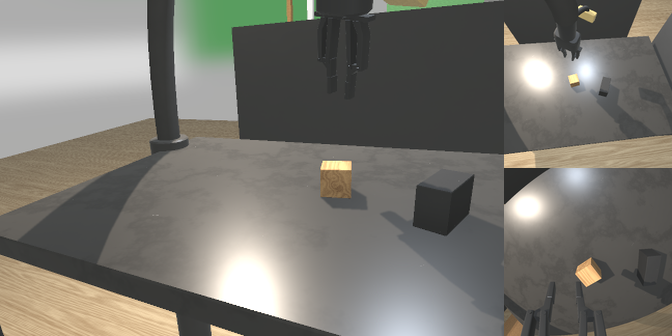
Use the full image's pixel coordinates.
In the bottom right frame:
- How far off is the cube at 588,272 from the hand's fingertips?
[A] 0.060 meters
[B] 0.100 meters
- [B]
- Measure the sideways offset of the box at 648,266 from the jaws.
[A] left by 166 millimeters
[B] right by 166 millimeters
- [B]
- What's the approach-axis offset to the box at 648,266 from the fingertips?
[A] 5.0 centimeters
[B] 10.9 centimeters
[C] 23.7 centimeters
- [A]
